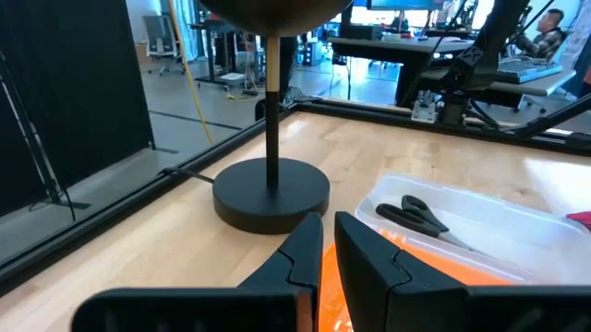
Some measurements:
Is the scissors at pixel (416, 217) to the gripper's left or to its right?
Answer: right
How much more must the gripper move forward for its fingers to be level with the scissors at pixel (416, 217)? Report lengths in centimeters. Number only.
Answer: 21.4
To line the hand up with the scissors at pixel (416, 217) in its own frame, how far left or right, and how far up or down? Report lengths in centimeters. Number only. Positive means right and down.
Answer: (12.8, 11.7)
